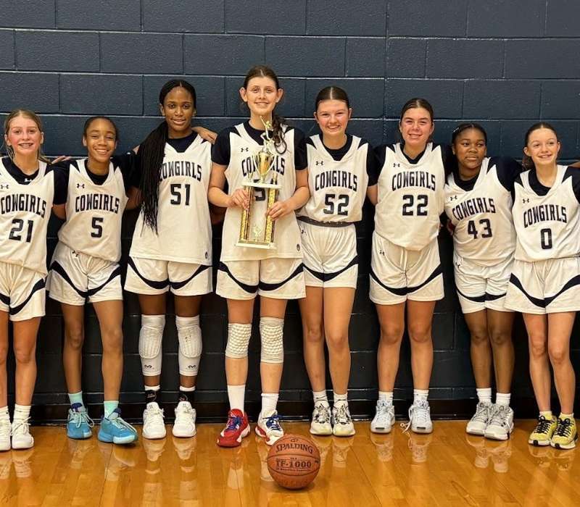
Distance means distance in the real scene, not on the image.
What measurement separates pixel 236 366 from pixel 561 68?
2248mm

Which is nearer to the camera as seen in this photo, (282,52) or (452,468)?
(452,468)

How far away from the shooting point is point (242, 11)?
3781 millimetres

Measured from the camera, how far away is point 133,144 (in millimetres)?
3812

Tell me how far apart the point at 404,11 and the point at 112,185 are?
1.69 m

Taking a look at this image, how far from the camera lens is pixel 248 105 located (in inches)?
145

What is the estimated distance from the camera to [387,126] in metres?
3.91

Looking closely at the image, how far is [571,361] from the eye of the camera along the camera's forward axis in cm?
407

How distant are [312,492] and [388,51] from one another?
2.19 metres

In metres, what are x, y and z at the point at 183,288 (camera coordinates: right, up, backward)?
(-0.51, -0.17, -3.65)

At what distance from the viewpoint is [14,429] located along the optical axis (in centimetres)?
344

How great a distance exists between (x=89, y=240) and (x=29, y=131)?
0.56 m

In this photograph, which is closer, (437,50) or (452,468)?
(452,468)

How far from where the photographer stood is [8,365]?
151 inches

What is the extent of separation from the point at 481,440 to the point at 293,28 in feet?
7.25

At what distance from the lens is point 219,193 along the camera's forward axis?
138 inches

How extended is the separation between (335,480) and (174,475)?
654 mm

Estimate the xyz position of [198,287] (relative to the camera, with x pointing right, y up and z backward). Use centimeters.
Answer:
(-44, -16, -365)

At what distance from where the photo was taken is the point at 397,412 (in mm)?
4008

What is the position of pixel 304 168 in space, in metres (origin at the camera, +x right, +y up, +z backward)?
(0.07, 0.40, -3.60)
